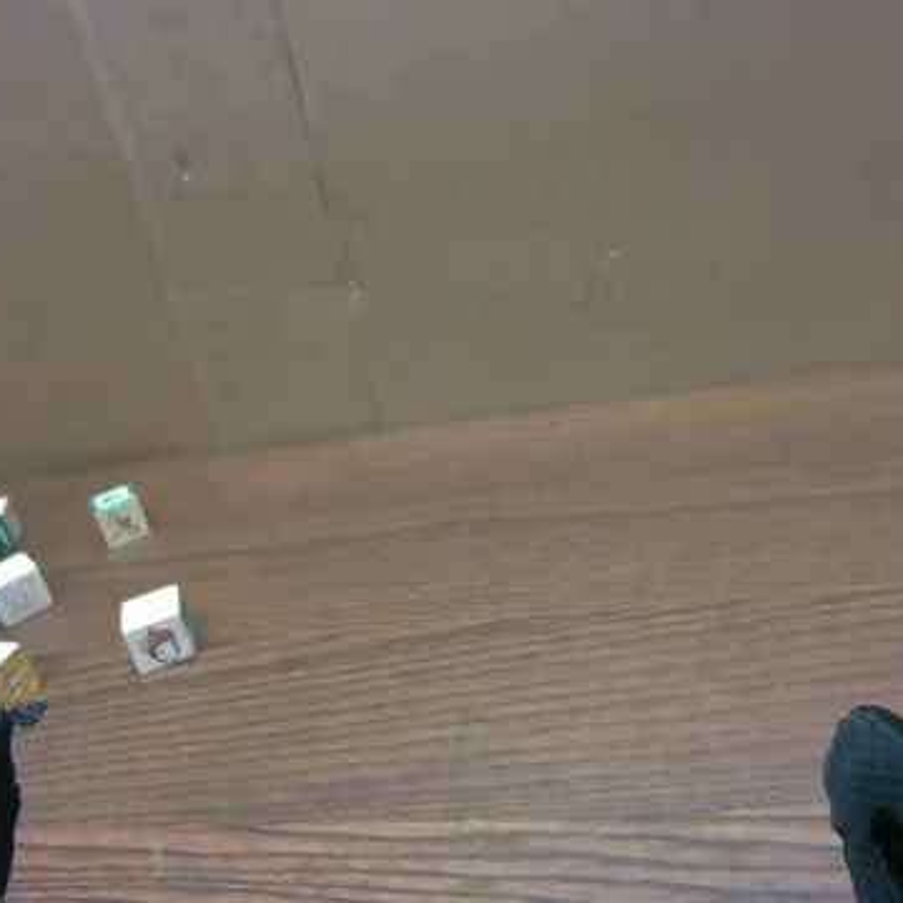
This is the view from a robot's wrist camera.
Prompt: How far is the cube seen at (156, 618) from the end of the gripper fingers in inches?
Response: 14

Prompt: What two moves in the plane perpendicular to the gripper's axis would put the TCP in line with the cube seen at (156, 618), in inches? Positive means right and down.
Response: (-6, 7)

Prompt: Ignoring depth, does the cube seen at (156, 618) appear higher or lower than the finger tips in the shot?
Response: higher

